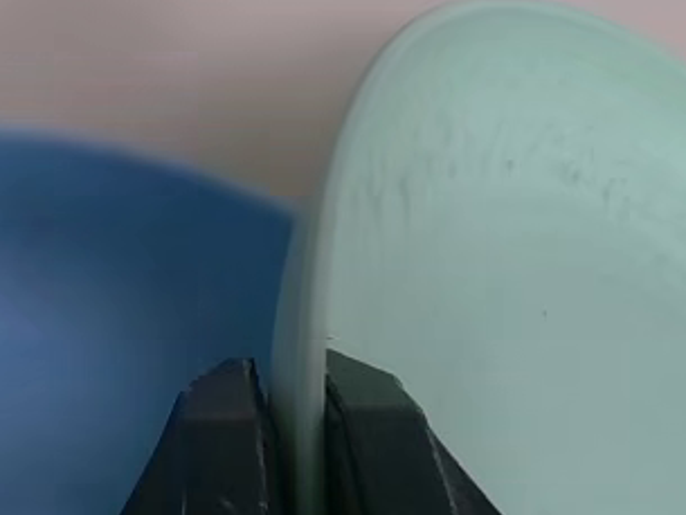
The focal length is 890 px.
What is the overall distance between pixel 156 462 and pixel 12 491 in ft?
0.195

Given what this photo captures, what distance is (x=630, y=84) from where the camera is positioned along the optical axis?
0.627 ft

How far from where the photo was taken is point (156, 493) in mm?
68

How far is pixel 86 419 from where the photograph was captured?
0.421 ft

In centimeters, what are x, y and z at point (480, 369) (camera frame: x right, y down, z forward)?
(2.1, 1.8, 14.5)

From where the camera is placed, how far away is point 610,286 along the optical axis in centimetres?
18.2

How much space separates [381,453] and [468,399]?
6.9cm

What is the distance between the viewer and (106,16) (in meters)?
0.182

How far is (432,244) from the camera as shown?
0.488 feet

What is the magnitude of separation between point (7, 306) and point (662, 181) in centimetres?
13.7

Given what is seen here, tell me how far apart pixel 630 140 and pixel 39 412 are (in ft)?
0.428

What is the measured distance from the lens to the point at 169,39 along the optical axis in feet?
0.608

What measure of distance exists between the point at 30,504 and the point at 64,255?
0.132 feet

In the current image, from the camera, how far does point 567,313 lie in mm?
170

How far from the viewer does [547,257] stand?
17.1 centimetres

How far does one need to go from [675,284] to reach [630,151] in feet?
0.096

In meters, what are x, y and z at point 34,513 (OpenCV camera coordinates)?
(-0.043, 0.036, 0.119)

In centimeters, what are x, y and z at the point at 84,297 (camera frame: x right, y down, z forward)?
(-4.1, 0.6, 13.7)
